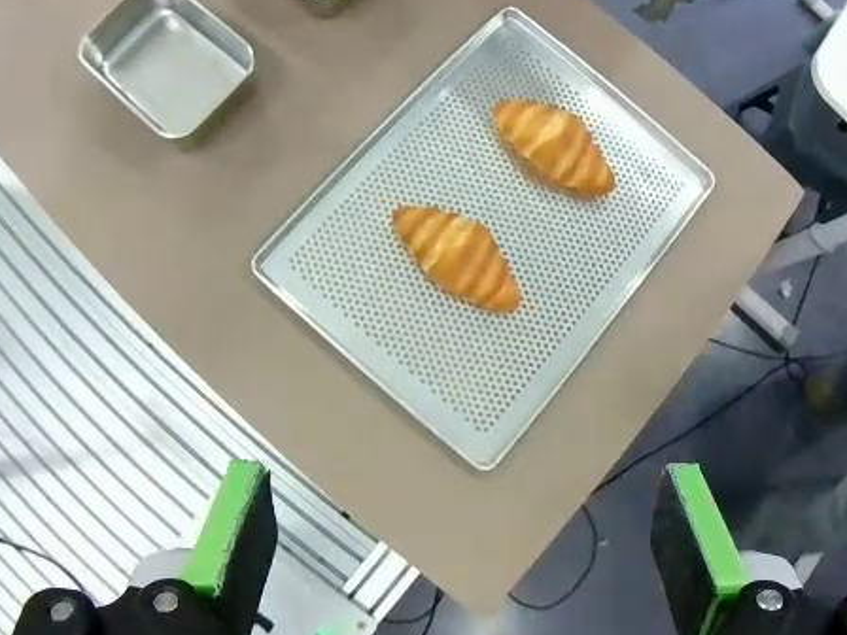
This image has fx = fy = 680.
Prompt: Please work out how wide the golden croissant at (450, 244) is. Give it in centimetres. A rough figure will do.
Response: Approximately 7 cm.

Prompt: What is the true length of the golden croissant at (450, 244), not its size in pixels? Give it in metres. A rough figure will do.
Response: Estimated 0.12 m.

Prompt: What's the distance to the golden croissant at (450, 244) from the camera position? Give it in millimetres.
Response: Maybe 630 mm.

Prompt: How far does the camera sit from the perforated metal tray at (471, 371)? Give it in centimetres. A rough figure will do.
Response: Depth: 66 cm.

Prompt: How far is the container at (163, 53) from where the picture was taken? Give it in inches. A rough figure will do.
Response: It's 27 in away.

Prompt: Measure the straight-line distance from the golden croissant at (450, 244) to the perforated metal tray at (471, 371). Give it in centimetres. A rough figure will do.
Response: About 13 cm apart.

